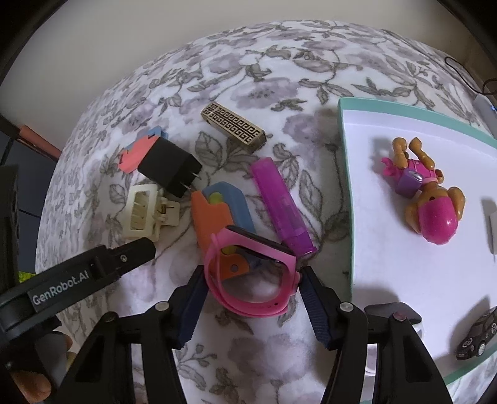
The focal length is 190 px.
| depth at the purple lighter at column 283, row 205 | 0.135 m. |
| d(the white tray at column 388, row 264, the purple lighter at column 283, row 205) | 0.090 m. |
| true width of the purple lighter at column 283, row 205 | 0.020 m. |
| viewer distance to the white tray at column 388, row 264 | 0.108 m. |
